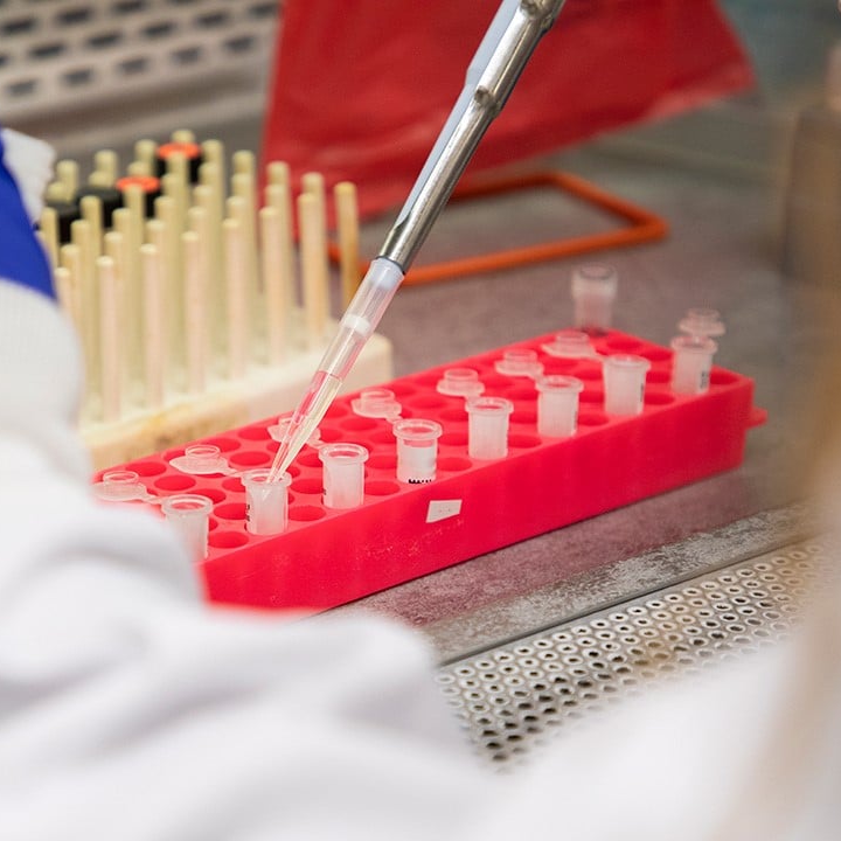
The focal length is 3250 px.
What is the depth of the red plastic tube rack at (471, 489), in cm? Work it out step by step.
Edge pixels: (205, 548), (750, 377)
Actual size ≈ 13.5 cm
Apparent size = √((750 - 205)² + (548 - 377)²) = 571 px
Depth = focal length × actual size / apparent size = 3250 × 13.5 / 571 = 76.8 cm
